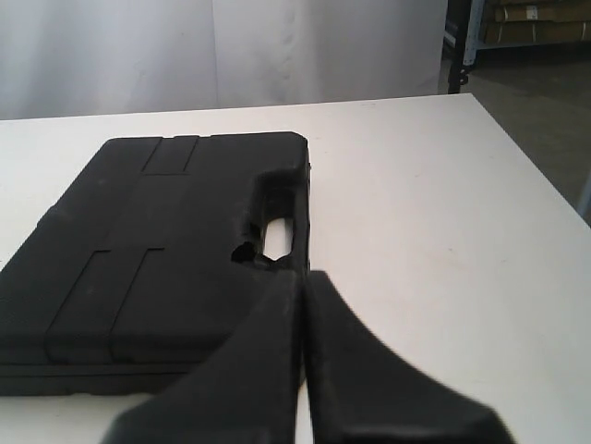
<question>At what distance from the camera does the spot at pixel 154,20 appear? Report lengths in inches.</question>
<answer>28.8</answer>
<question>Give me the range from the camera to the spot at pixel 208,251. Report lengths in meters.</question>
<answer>0.317</answer>
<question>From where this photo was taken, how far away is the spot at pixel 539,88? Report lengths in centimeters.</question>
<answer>237.8</answer>
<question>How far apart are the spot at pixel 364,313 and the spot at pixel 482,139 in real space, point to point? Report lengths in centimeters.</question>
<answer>31.6</answer>
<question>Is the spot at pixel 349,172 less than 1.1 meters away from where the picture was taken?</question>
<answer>Yep.</answer>
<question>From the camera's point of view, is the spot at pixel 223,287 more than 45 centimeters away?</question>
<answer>Nope.</answer>
